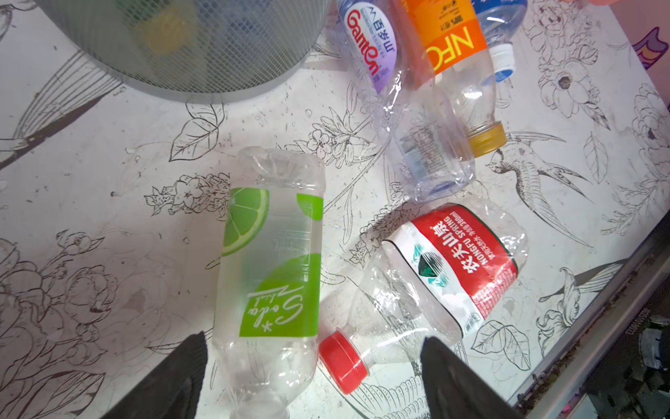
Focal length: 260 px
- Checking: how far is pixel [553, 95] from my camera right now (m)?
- ~0.326 m
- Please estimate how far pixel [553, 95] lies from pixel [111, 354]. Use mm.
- ~482 mm
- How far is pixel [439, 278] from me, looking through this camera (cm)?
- ~19.6 cm
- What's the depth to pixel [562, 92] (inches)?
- ~13.1 in
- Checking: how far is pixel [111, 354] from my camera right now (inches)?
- ~5.9 in
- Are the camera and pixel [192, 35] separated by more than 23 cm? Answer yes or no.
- no
